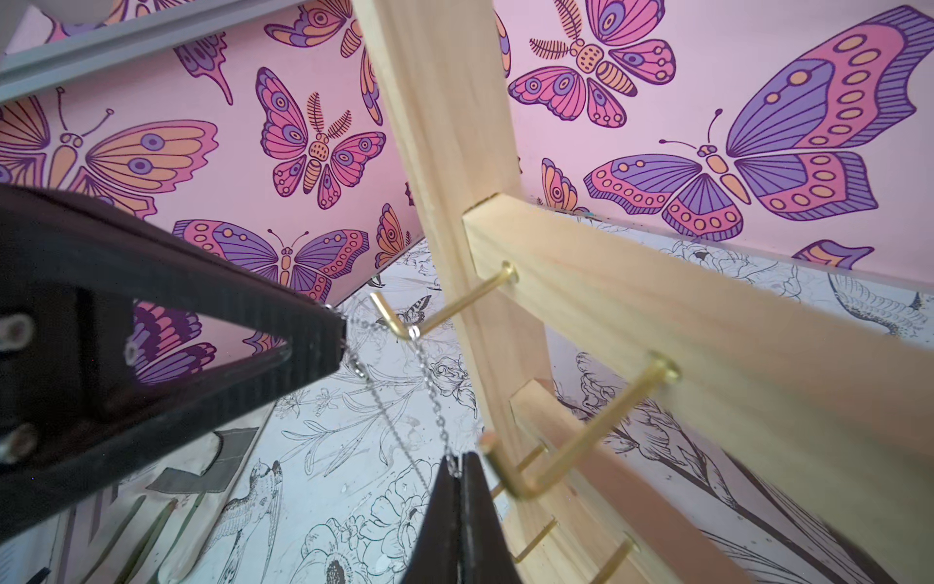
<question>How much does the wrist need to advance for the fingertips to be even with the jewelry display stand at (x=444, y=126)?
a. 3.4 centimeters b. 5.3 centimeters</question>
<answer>a. 3.4 centimeters</answer>
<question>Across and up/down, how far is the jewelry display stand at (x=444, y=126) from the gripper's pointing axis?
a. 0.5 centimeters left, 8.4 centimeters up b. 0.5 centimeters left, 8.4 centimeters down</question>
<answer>a. 0.5 centimeters left, 8.4 centimeters up</answer>
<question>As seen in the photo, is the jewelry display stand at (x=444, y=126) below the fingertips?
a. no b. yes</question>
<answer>a. no</answer>
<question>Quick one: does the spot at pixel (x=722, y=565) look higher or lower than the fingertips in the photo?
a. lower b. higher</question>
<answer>a. lower</answer>
